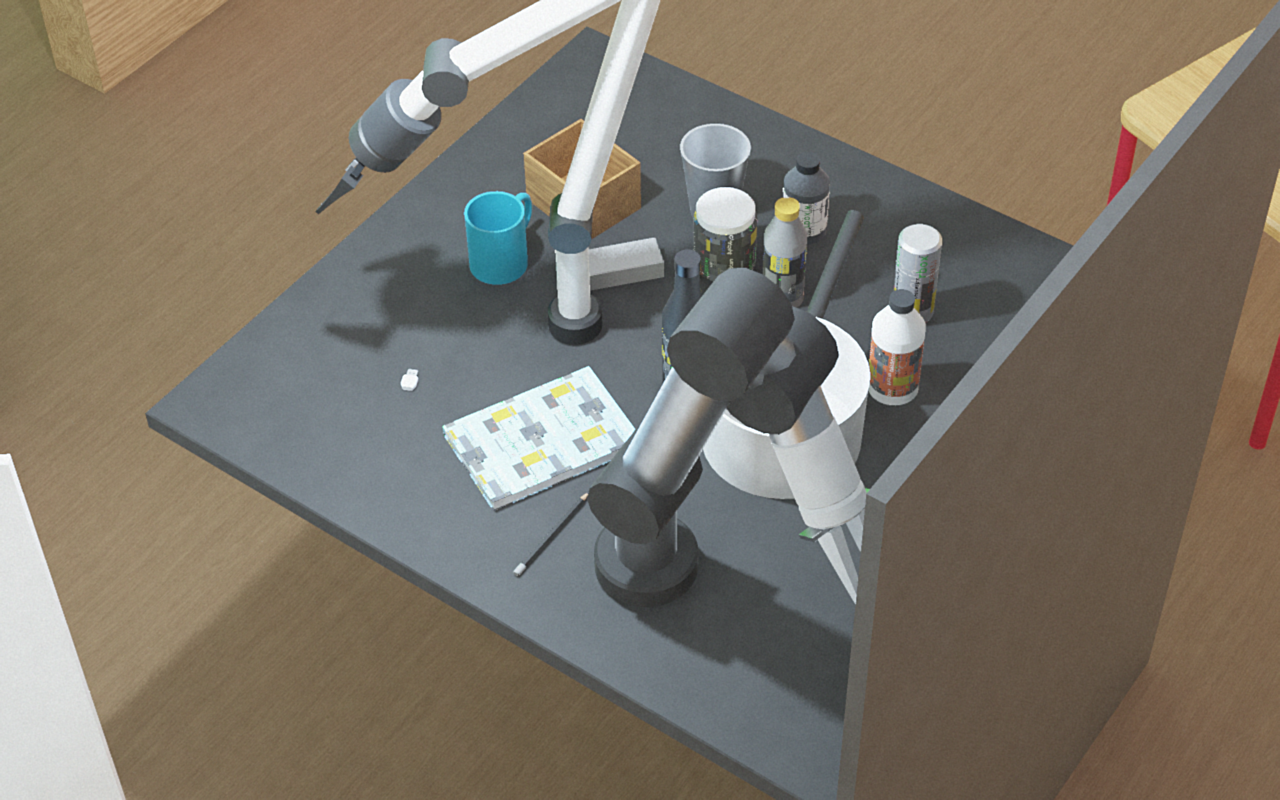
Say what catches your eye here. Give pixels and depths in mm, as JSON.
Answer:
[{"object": "mug", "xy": [498, 236], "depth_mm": 2877}, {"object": "can", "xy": [919, 266], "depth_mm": 2799}]

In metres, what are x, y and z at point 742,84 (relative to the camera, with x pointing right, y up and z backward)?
(0.197, 0.607, -4.370)

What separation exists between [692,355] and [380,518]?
1.973ft

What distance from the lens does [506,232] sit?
2876mm

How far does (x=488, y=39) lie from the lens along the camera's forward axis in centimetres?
249.2

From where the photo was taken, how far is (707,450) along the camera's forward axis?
272.4 centimetres

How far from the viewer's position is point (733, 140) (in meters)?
2.978

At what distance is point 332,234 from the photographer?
4.105 meters

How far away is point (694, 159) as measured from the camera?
299.4cm

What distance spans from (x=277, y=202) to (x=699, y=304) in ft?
6.768

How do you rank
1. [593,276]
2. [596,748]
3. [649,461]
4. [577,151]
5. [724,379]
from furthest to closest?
[596,748], [593,276], [577,151], [649,461], [724,379]

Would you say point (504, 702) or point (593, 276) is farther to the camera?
point (504, 702)

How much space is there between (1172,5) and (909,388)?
6.681ft

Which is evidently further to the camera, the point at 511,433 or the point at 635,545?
the point at 511,433

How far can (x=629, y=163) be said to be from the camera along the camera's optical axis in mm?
2987

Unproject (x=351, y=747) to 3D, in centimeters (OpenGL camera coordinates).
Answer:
(-42.8, -51.6, -337.2)

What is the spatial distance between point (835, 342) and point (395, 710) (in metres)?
1.326

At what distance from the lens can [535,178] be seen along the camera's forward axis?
299.9cm
